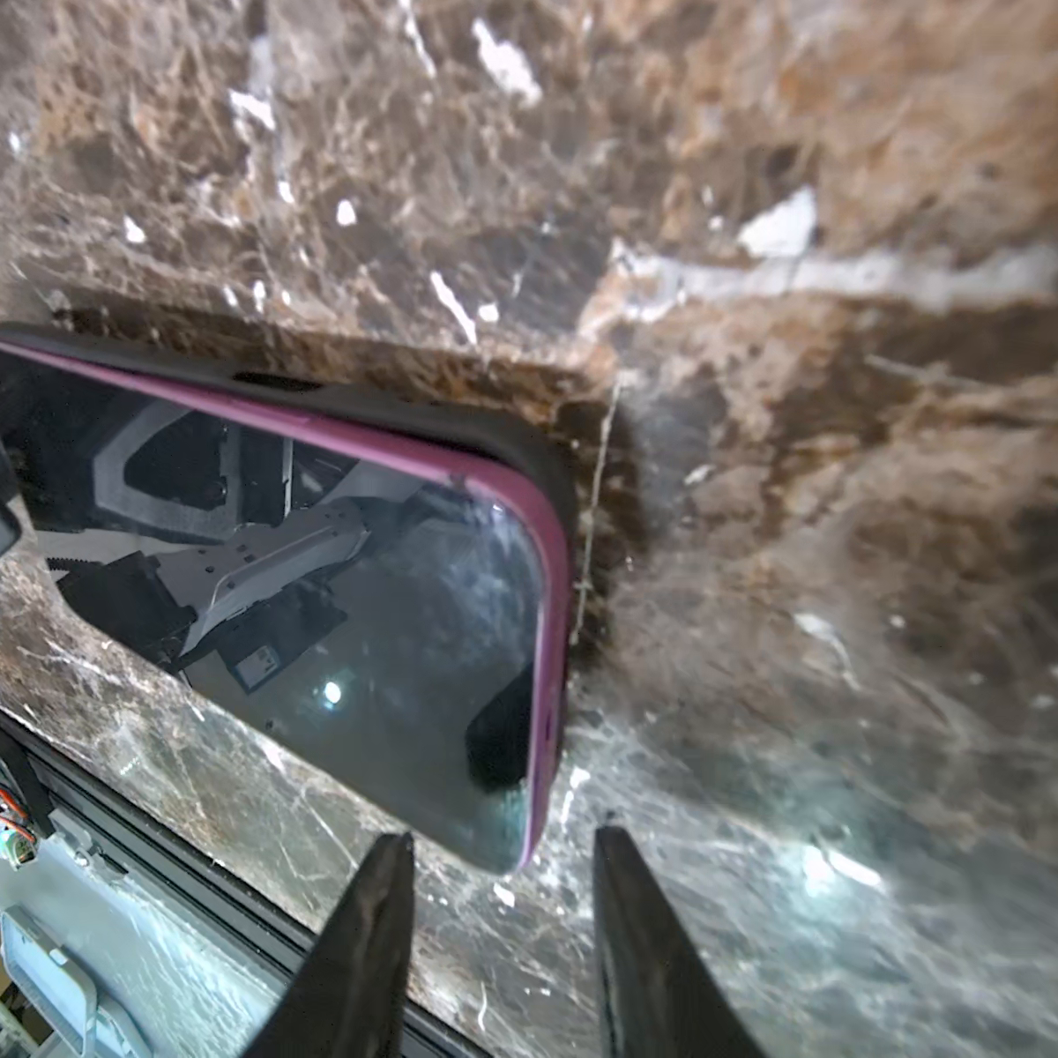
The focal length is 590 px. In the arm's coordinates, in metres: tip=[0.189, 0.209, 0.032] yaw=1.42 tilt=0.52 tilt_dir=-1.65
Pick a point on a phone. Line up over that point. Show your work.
Phone: at (311, 541)
Spot straight below the gripper: (517, 826)
Gap right in the image ≈ -0.038 m
Gap up in the image ≈ 0.041 m
Image right, in the arm's axes = (cos(yaw), sin(yaw)) = (cos(1.42), sin(1.42)) = (0.150, 0.989)
Image up, in the arm's axes = (-sin(yaw), cos(yaw)) = (-0.989, 0.150)
Move = gap right × image right + gap up × image up = -0.038 × (0.150, 0.989) + 0.041 × (-0.989, 0.150) = (-0.046, -0.031) m
Target = tip + move = (0.189, 0.209) + (-0.046, -0.031) = (0.143, 0.178) m
Length of the move = √((-0.046)² + (-0.031)²) = 0.055 m
Lined up before moving (within 0.02 m)? 0.055 ≥ 0.02, so no
